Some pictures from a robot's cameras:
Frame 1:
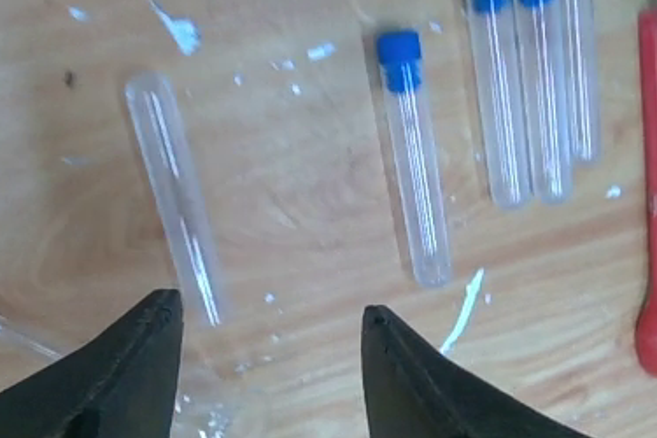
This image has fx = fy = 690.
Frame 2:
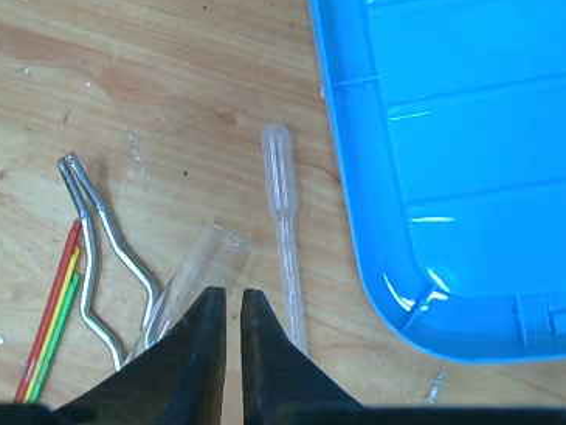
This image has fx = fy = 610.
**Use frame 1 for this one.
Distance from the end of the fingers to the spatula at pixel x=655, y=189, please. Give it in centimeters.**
17.9

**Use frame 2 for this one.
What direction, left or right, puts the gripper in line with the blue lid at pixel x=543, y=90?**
right

